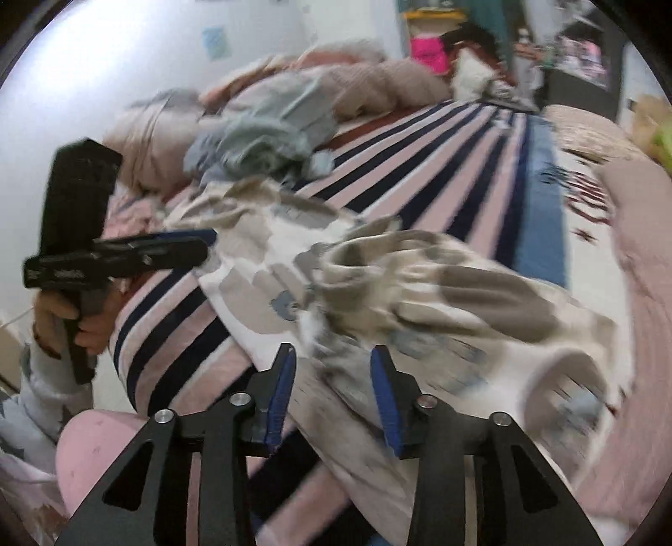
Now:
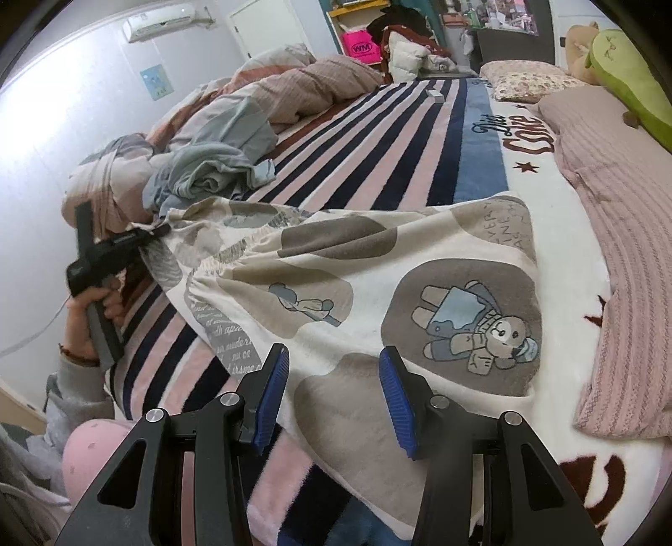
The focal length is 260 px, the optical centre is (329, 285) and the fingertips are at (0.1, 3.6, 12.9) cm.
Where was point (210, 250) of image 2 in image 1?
[256, 241]
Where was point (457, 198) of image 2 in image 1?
[518, 253]
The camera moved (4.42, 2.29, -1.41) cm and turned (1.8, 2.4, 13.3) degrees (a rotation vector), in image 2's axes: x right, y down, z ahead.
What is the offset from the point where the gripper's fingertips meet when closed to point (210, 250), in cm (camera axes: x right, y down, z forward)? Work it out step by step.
In image 1: (256, 241)
Lens distortion: too large to triangulate
Estimated depth ≈ 30.9 cm
Right of the camera ≈ -15.5 cm
Down from the camera ≈ -4.5 cm
Offset = (right, down, depth) - fingertips = (-15.5, -4.5, 30.9) - (0.1, 3.6, 12.9) = (-15.6, -8.1, 18.0) cm
Between the fingers? no
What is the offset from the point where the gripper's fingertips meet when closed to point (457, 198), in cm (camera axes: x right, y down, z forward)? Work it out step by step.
In image 1: (518, 253)
Lens distortion: too large to triangulate
Estimated depth ≈ 25.3 cm
Right of the camera ≈ 14.3 cm
Down from the camera ≈ -9.7 cm
Offset = (right, down, depth) - fingertips = (14.3, -9.7, 25.3) - (0.1, 3.6, 12.9) = (14.2, -13.3, 12.4) cm
Between the fingers? no
